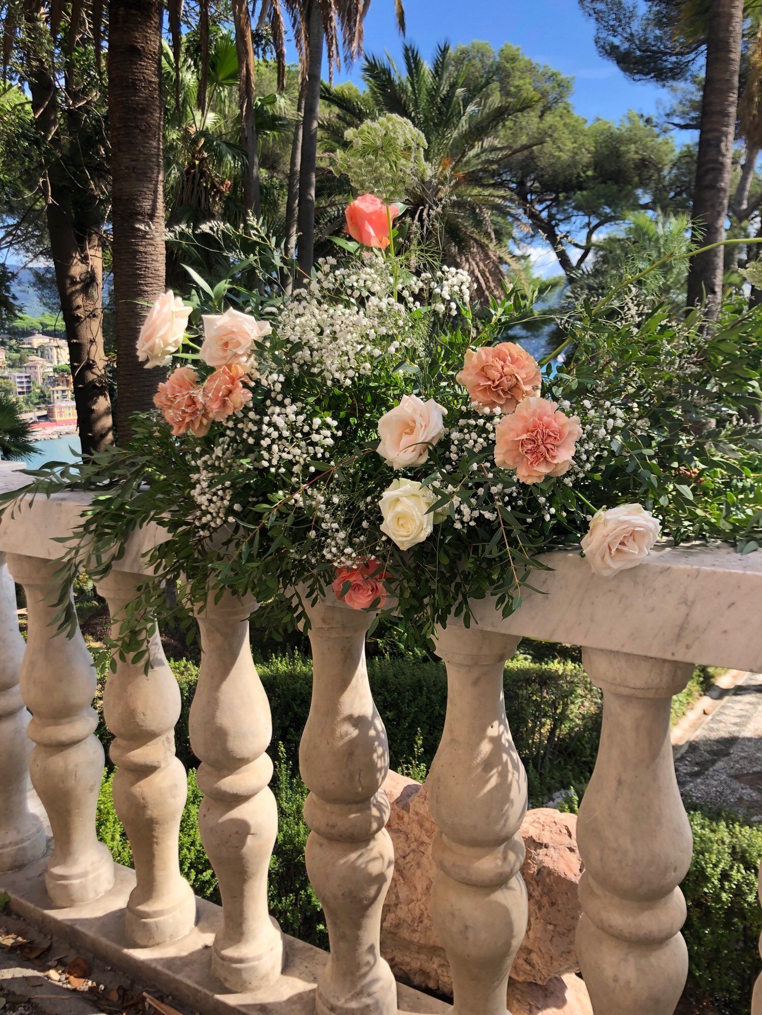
Input: What distance is the peach carnation @ 536,440 from the camera at?
(A) 84.4 inches
(B) 43.5 inches
(C) 22.4 inches
Output: B
Input: please estimate depth for the pink carnation @ 500,375
(A) 27.0 inches
(B) 120.9 inches
(C) 73.3 inches
(D) 44.5 inches
Output: D
Input: State how much farther from the camera the spot at 251,792 is than the spot at 669,847.
(A) 7.2 inches
(B) 12.5 inches
(C) 4.1 inches
(D) 21.8 inches
Output: A
Input: Would you say the spot at 367,415 lies more than 90 inches from where the camera is?
(A) No
(B) Yes
Output: A
Input: what depth is the spot at 368,867 at
(A) 24.3 inches
(B) 50.5 inches
Output: B
Input: How far apart are the peach carnation @ 536,440 and the pink carnation @ 500,375 in real space, point to point?
(A) 1.6 inches
(B) 0.9 inches
(C) 3.1 inches
Output: C
